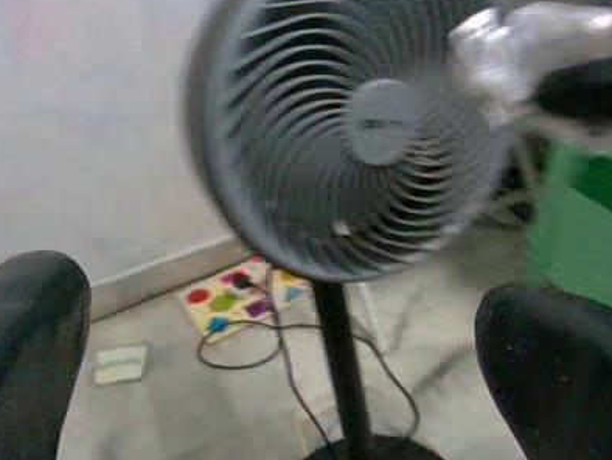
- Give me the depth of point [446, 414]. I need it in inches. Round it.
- The camera is 42 inches from point [446, 414].
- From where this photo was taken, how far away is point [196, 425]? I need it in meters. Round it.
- It's about 1.09 meters away.
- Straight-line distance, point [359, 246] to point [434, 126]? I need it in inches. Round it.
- I get 4 inches.
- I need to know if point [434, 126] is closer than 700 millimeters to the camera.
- Yep
